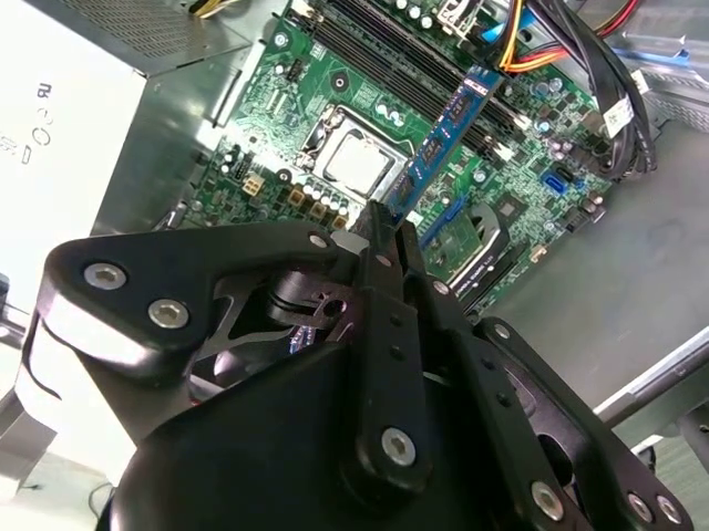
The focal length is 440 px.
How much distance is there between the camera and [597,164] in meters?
0.260

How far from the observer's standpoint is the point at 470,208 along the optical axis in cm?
29.4

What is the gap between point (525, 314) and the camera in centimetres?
32.3

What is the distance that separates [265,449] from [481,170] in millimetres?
275

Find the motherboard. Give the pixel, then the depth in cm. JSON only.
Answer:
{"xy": [291, 104], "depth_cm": 28.7}

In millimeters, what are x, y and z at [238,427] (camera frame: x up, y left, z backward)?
(-24, 17, -64)

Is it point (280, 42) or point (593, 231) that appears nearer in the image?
point (280, 42)

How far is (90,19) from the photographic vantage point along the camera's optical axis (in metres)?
0.158

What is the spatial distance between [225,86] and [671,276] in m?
0.282

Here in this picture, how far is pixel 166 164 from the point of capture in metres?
0.239

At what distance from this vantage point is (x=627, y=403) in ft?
0.651

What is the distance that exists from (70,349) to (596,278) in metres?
0.292

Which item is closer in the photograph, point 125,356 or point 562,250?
point 125,356

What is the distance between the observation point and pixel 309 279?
4.54 inches

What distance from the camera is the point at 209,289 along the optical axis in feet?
0.269

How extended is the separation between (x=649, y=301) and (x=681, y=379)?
64mm

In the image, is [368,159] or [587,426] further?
[368,159]

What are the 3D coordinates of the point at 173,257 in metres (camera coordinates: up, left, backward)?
(0.001, 0.035, -0.084)
